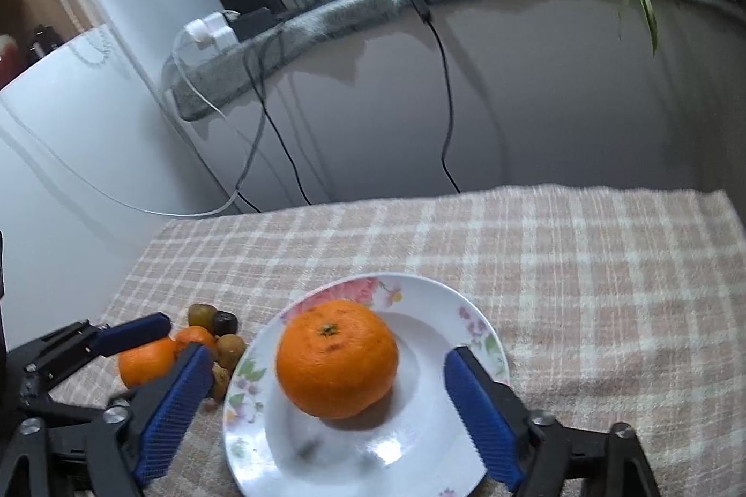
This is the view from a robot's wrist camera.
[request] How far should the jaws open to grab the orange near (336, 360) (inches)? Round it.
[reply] 3 in
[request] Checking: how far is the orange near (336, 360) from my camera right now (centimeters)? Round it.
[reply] 17 cm
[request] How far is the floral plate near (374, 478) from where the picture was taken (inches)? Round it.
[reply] 6 in
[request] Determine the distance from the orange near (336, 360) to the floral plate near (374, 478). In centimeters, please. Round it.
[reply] 8 cm
